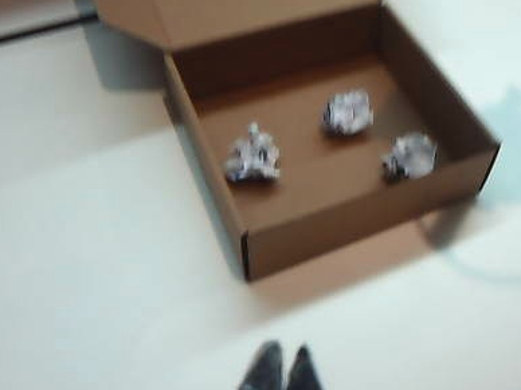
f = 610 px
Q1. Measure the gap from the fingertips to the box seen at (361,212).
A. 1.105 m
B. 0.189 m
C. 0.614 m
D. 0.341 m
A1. D

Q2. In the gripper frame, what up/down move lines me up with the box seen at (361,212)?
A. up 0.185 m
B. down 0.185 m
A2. B

